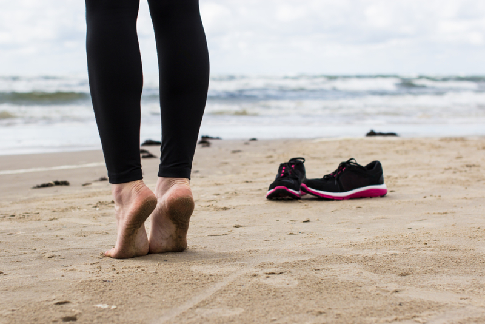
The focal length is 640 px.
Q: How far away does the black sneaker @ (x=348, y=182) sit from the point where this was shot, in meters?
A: 1.938 meters
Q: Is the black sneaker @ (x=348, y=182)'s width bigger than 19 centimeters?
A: no
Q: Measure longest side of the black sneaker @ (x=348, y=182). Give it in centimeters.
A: 25.0 centimeters
